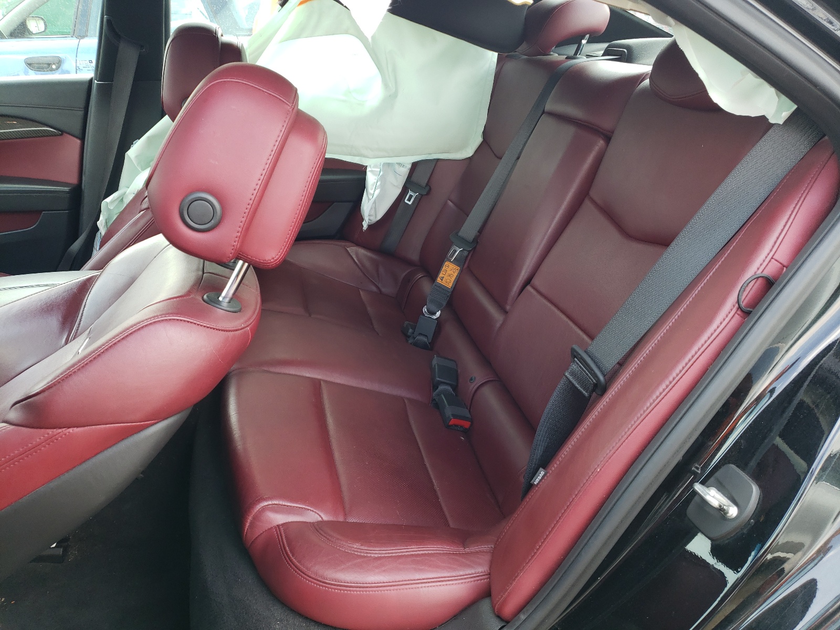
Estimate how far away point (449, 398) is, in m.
1.14
